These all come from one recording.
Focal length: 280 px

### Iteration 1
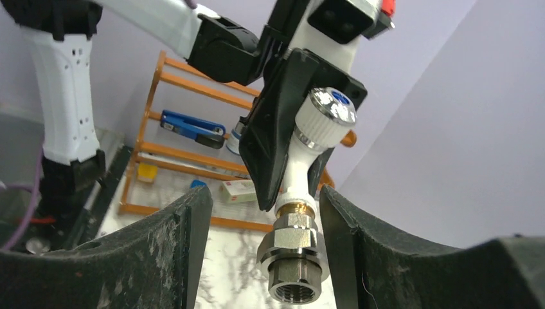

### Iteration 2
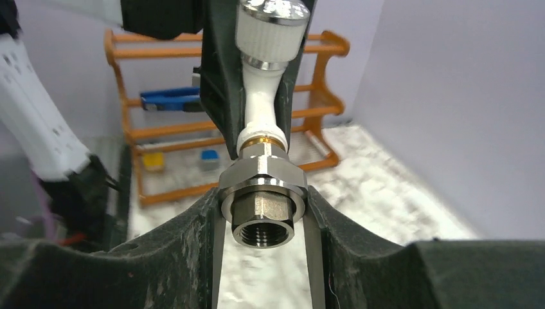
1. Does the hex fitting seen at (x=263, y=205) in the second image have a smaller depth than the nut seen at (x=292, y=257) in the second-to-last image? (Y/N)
Y
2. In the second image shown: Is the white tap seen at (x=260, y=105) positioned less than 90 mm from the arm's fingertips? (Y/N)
Y
